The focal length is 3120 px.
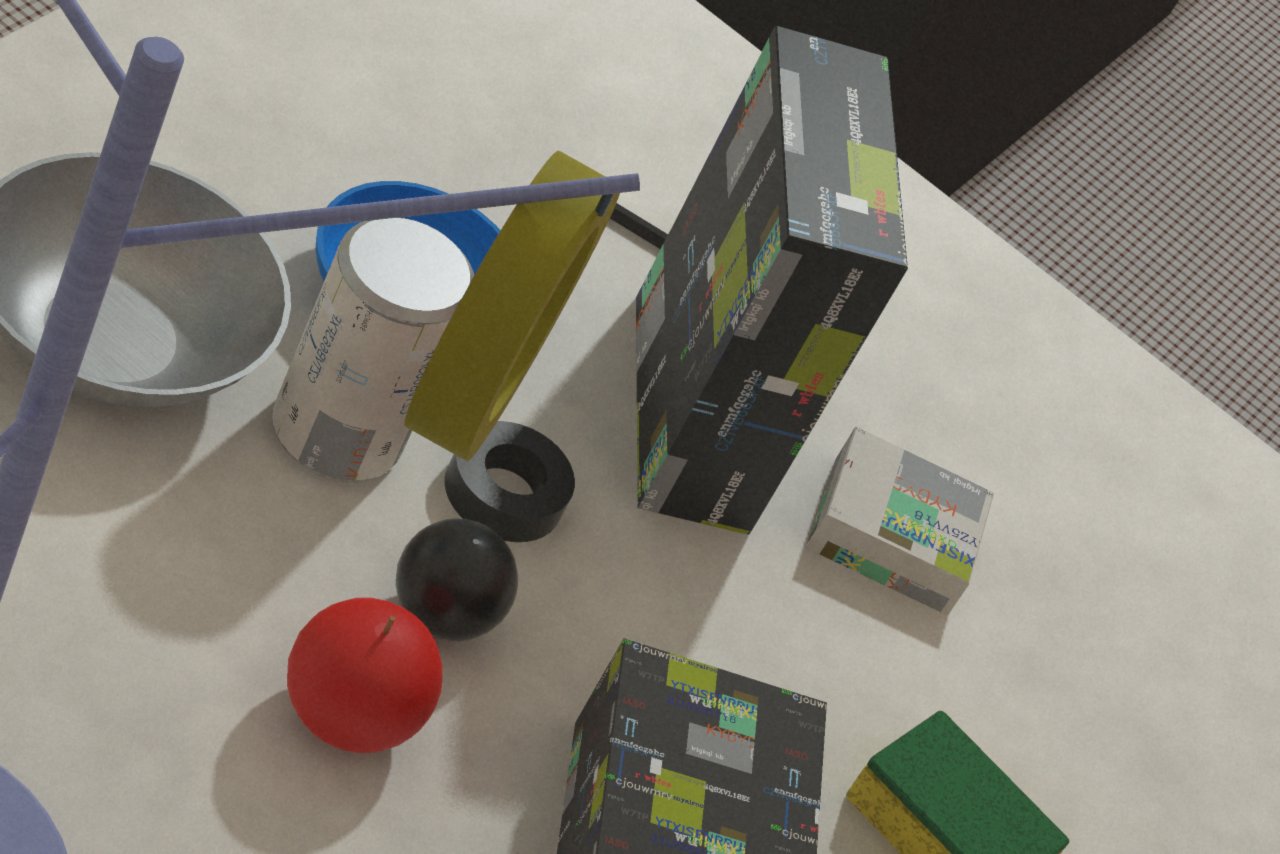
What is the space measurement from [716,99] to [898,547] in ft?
1.15

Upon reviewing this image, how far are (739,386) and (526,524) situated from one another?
122 mm

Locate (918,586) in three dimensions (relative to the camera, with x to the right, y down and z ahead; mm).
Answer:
(140, 80, 1574)

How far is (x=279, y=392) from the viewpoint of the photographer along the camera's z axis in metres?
1.50

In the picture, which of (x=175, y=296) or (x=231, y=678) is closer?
(x=231, y=678)

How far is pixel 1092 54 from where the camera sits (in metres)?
2.98

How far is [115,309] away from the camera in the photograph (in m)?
1.51

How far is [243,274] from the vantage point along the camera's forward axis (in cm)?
152.3

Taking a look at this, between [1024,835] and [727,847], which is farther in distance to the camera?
[1024,835]

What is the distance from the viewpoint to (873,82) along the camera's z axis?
1518mm

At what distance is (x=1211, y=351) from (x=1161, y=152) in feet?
0.87

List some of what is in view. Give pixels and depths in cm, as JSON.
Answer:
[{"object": "bowl", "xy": [154, 295], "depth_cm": 152.8}]

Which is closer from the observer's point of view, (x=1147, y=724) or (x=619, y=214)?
(x=1147, y=724)

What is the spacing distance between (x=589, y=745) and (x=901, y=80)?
108.0 centimetres

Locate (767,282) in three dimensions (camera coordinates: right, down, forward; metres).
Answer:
(0.059, -0.067, 1.440)

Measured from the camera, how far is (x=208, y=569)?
4.699 feet

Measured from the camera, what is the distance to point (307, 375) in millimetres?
1461

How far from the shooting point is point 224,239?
1.53 metres
